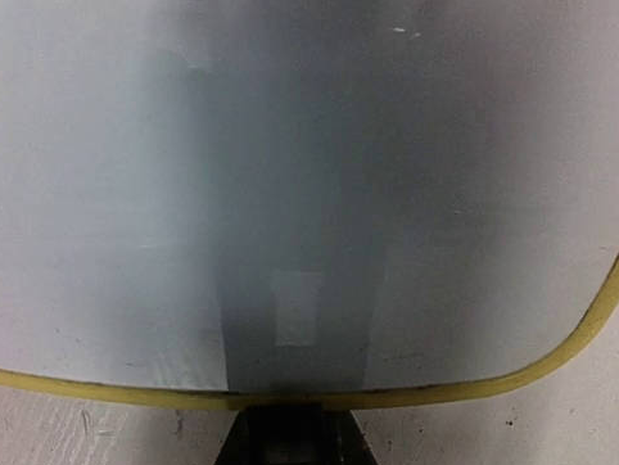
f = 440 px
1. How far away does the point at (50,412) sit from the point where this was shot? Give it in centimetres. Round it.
10 centimetres
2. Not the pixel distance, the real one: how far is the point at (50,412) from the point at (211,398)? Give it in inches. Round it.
2 inches
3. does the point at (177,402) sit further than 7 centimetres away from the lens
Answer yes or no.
yes
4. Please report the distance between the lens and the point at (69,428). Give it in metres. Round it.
0.10 metres
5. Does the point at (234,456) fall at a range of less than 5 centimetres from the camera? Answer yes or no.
no
